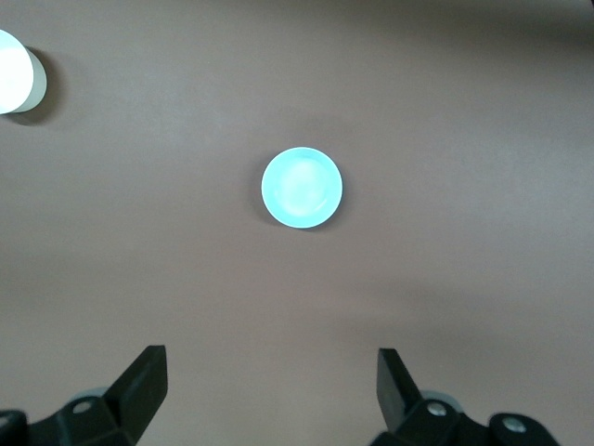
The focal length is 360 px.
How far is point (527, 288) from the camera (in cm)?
58.8
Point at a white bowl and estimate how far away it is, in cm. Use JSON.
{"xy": [14, 72], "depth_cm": 53.0}
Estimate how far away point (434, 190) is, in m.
0.574
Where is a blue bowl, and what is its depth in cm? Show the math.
Location: (303, 186)
Edges: (302, 147), (302, 229)
Size in pixels = 229 - 147 = 82 px
True size ≈ 12.4 cm
Distance from the camera = focal length * true size / size in pixels = 360 * 12.4 / 82 = 54.4 cm
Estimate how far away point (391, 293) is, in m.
0.593
